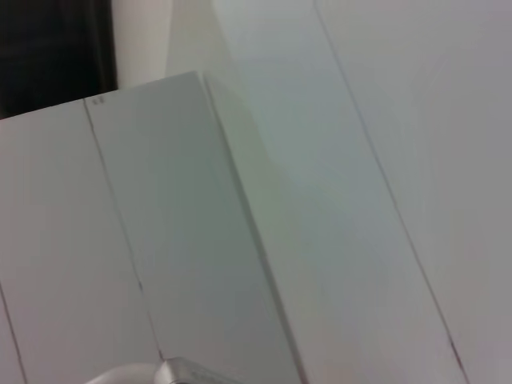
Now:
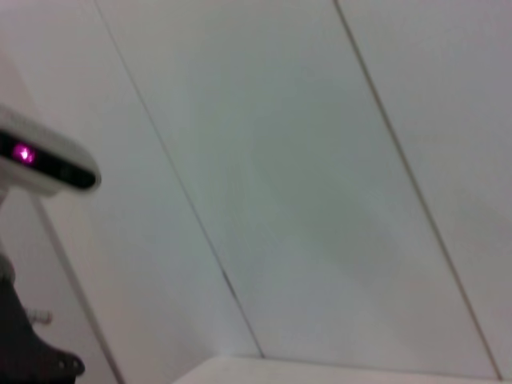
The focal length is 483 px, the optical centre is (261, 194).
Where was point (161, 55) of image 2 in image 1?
[399, 101]
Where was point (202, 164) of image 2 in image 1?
[438, 215]
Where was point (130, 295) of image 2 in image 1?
[342, 332]
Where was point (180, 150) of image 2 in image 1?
[411, 198]
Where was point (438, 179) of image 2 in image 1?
out of view
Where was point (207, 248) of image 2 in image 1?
[436, 303]
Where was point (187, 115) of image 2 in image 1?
[424, 163]
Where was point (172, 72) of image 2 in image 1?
[410, 118]
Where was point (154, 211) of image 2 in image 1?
[375, 255]
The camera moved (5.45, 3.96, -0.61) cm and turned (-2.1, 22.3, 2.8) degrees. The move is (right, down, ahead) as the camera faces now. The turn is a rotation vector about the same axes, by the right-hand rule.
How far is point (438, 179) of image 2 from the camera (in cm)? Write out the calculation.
Match in image 1: out of view, so can't triangulate
Depth by eye ≈ 43.1 cm
